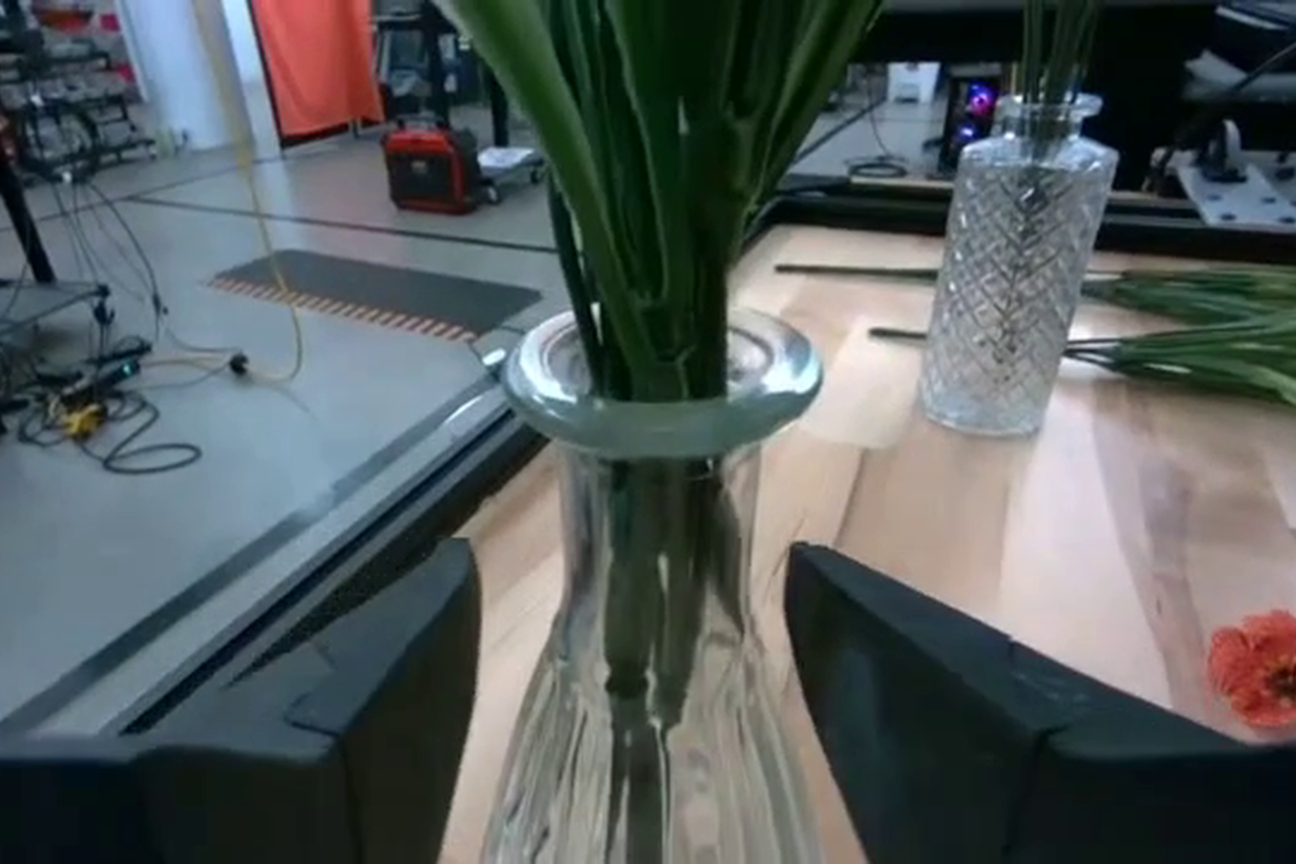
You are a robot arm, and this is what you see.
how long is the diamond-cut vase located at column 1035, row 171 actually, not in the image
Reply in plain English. Measured along its longest side, the diamond-cut vase located at column 1035, row 171 is about 13.2 centimeters.
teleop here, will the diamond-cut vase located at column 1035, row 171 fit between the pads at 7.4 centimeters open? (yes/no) Yes.
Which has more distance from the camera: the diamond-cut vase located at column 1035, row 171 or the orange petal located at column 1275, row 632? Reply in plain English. Between the diamond-cut vase located at column 1035, row 171 and the orange petal located at column 1275, row 632, the one that lies farther from the camera is the diamond-cut vase.
